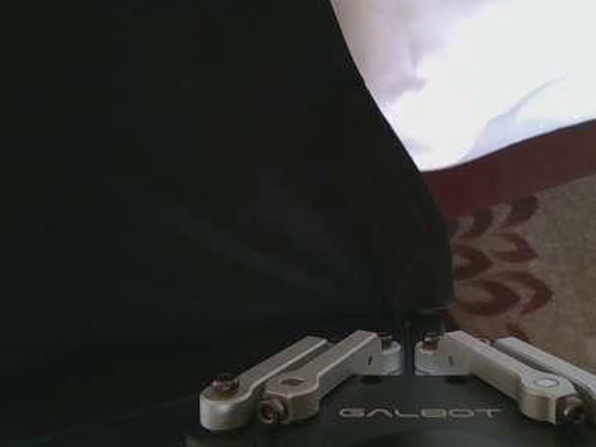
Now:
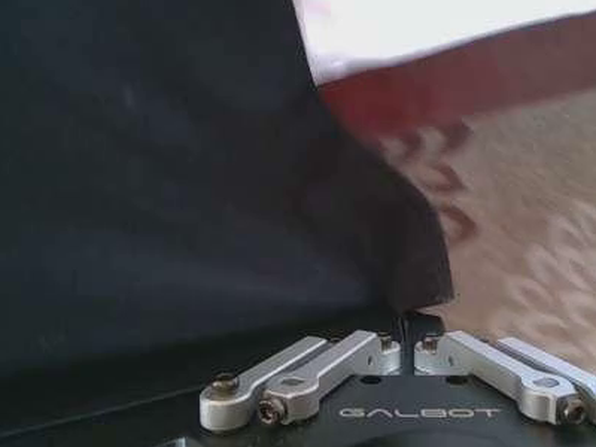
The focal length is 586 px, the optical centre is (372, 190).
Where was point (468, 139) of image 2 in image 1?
[537, 209]
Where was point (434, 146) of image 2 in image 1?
[503, 218]
